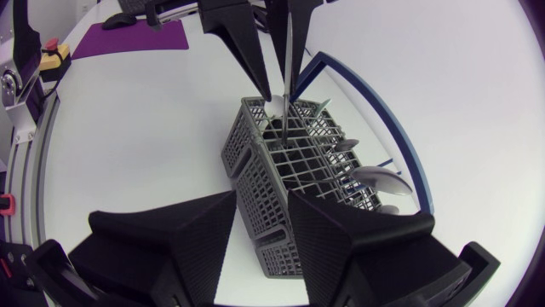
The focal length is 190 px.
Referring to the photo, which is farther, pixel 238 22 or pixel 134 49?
pixel 134 49

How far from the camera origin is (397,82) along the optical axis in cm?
52.9

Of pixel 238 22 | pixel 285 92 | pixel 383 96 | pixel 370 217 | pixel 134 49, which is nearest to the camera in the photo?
pixel 370 217

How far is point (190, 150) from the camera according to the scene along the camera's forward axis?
11.49 inches

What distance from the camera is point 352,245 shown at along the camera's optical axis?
0.048 metres

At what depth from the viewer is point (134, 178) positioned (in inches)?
8.83

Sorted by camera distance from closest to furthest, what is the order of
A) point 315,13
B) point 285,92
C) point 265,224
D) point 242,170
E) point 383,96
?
point 285,92, point 265,224, point 242,170, point 383,96, point 315,13

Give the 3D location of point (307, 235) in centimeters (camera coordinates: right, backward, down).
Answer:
(2.3, -9.3, 4.9)

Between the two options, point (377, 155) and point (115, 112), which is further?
point (377, 155)

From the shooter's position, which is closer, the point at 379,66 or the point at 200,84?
the point at 200,84

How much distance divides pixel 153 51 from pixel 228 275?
50.7 cm

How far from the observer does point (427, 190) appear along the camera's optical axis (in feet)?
0.382

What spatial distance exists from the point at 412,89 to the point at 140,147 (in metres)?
0.744

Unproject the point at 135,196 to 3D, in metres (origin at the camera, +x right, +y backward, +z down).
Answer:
(-0.173, -0.212, 0.071)

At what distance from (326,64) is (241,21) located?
0.130m

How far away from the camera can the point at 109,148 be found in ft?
0.742

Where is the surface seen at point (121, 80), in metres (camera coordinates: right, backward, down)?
(-0.297, -0.305, -0.131)

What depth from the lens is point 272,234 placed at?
0.658 ft

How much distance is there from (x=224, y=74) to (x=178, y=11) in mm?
357

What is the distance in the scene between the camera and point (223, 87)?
1.369 ft

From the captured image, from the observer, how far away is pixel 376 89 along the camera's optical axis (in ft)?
1.970

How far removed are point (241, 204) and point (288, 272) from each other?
0.112 metres

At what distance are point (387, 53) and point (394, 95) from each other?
6.19 inches
